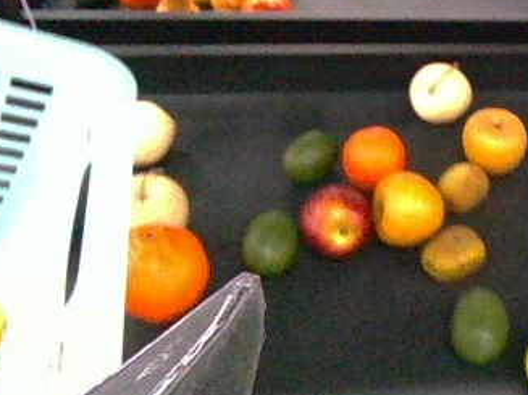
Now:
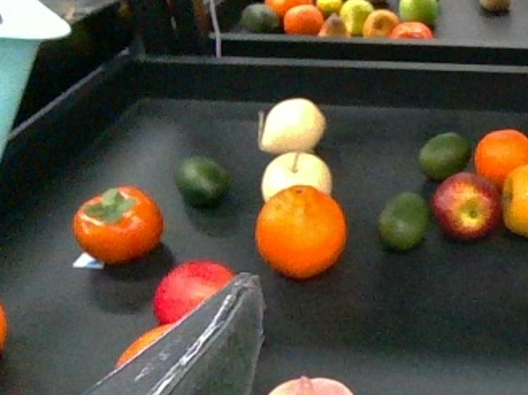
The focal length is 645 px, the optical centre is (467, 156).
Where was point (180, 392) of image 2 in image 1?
on the gripper
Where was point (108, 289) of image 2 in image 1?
out of view
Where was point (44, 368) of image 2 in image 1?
out of view
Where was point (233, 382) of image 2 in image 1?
on the gripper
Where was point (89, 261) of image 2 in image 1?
out of view
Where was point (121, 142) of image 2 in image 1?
out of view
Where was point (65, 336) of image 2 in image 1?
out of view
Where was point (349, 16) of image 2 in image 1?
out of view
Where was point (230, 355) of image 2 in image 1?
on the gripper
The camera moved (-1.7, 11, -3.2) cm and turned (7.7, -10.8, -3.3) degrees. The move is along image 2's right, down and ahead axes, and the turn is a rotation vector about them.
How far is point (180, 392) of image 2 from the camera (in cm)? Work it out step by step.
Match in image 1: it moves with the camera, so can't triangulate
Estimated depth ≈ 7.6 cm
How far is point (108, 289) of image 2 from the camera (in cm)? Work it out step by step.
Match in image 1: out of view, so can't triangulate
Estimated depth ≈ 68.8 cm
